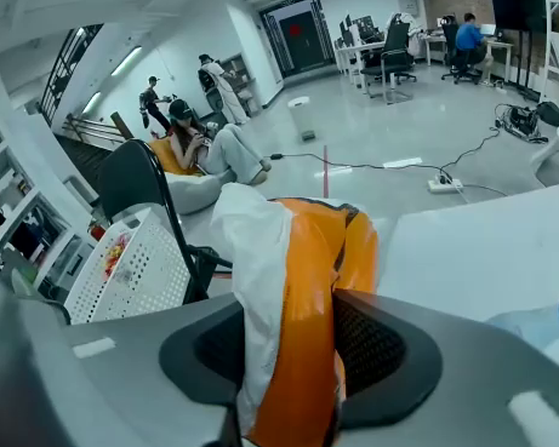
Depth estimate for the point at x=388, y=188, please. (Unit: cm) Somewhere near 96.6 cm.
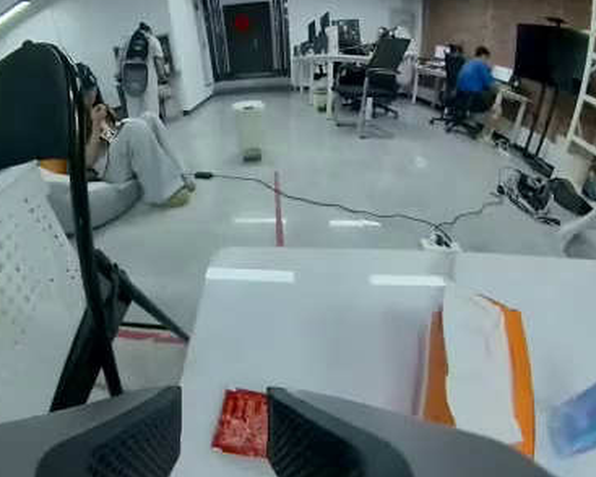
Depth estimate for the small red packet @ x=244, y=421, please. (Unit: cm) Somewhere near 17.5 cm.
